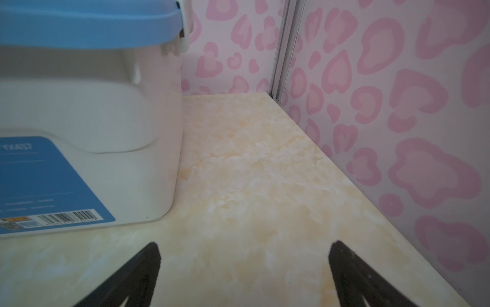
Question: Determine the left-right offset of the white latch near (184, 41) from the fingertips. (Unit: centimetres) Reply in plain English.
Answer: The horizontal offset in the image from the tool tip to the white latch near (184, 41) is 4.2 centimetres left.

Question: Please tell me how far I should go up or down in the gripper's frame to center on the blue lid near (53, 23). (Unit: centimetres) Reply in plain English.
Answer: For the arm to point straight at the blue lid near (53, 23), its up/down shift in the gripper's frame is 9.8 centimetres up.

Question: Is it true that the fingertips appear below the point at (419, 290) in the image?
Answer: No.

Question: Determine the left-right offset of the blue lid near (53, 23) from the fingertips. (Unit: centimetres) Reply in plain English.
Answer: The horizontal offset in the image from the tool tip to the blue lid near (53, 23) is 6.4 centimetres left.

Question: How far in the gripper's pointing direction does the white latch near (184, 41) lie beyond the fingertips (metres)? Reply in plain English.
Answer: Looking down the gripper's axis, the fingertips are behind the white latch near (184, 41) by 0.088 metres.

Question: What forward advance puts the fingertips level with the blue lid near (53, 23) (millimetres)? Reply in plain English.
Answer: Ignoring sideways offset, the blue lid near (53, 23) is ahead of the fingertips along the tool axis by 10 millimetres.

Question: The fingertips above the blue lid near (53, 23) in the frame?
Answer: No.

